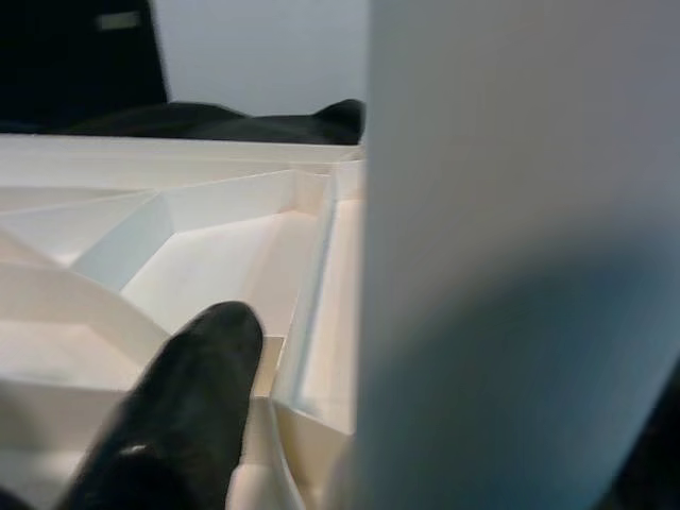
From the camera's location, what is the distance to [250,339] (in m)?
0.089

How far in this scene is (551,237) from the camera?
0.292 ft

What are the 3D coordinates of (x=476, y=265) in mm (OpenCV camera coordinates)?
(29, 3, 92)

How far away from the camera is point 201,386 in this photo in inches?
2.65

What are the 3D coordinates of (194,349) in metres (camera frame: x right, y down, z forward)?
(-0.025, 0.017, 0.074)

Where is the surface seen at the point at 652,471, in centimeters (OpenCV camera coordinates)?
(4.9, 3.4, 6.7)

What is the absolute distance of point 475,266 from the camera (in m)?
0.092

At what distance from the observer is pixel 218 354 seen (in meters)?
0.075

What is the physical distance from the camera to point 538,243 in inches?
3.50

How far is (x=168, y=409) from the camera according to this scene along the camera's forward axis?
0.206 feet

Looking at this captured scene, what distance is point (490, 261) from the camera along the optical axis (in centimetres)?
9.1

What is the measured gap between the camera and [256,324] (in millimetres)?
99
